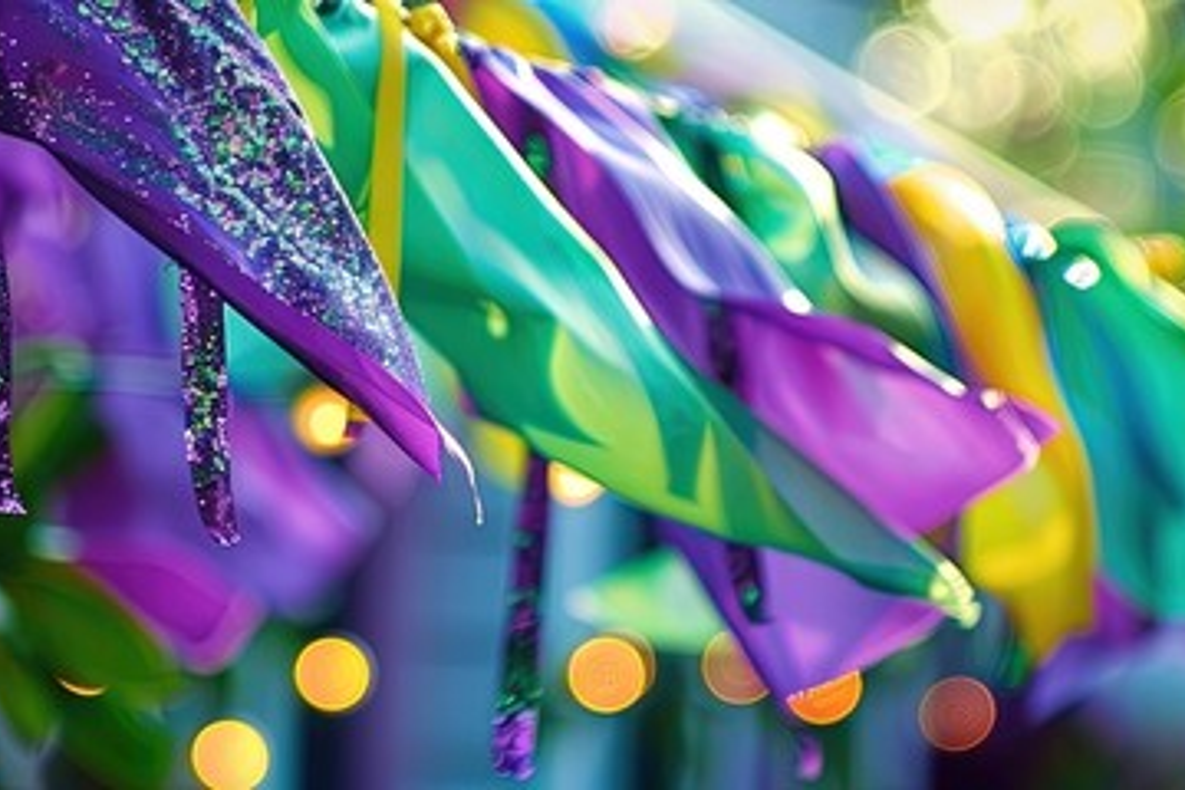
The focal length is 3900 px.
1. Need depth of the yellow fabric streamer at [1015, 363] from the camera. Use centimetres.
179.8 cm
